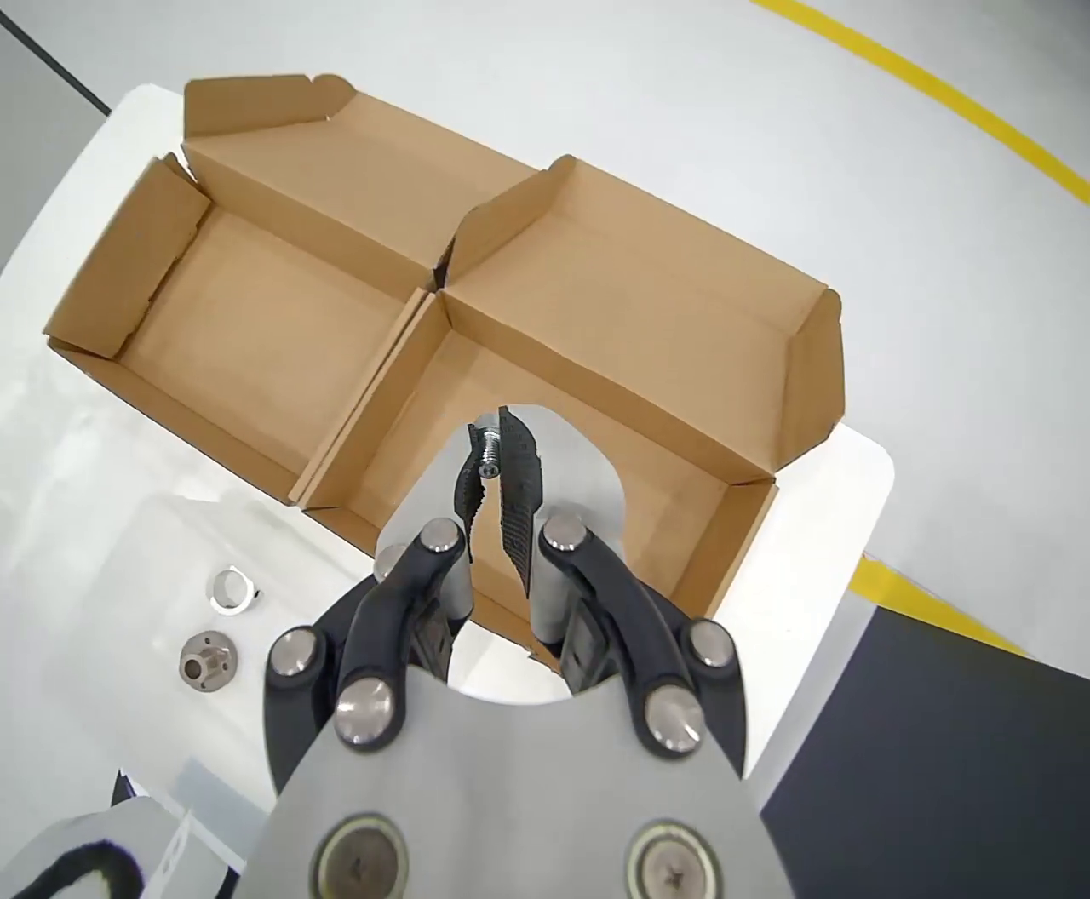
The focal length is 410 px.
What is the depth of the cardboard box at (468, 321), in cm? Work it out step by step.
Physical size ≈ 39.9 cm
Endpoints: (357, 545), (544, 170)
Apparent size = sqrt((544 - 357)^2 + (545 - 170)^2) = 419 px
Distance from the camera = focal length * physical size / apparent size = 410 * 39.9 / 419 = 39.0 cm
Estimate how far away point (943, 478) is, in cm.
102.2
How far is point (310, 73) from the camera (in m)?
1.286
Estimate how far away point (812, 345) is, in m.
0.380
